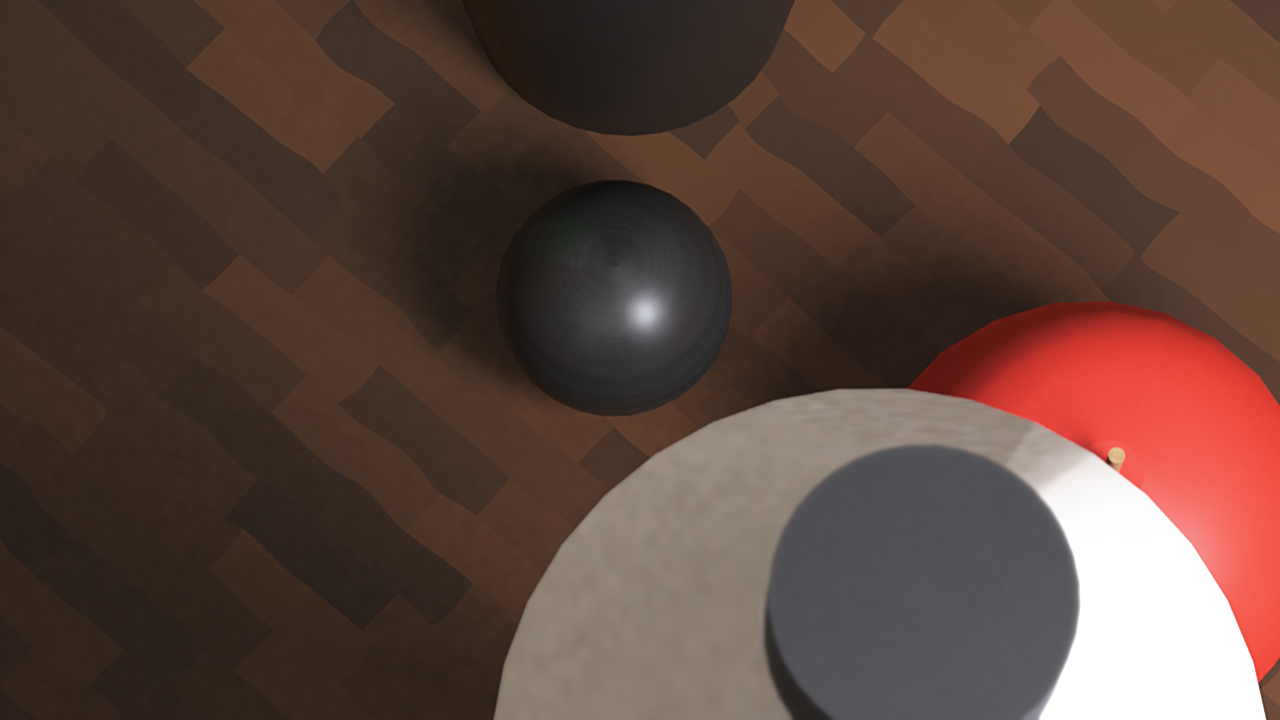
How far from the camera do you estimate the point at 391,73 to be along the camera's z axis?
761 millimetres

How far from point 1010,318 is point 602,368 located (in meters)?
0.068

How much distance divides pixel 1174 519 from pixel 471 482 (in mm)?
132

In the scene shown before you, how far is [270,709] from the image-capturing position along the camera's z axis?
72.7 cm

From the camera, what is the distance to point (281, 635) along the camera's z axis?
0.731 m

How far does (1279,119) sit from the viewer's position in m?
0.758

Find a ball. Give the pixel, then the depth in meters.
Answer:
[614, 298], 0.708 meters

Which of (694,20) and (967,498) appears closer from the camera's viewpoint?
(967,498)

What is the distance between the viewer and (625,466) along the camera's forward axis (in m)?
0.740

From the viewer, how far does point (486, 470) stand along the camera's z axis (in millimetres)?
739

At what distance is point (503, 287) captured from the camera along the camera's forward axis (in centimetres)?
72.0

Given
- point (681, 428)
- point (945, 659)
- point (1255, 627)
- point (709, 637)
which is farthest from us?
point (681, 428)

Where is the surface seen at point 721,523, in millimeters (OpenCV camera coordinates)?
(9, 17, 463)

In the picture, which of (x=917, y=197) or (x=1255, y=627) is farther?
(x=917, y=197)

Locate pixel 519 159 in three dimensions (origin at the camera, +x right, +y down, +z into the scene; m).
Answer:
(-0.021, -0.035, 0.756)

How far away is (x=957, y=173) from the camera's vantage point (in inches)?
29.74

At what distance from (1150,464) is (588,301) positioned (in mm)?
99

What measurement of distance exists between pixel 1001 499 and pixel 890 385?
0.328 metres
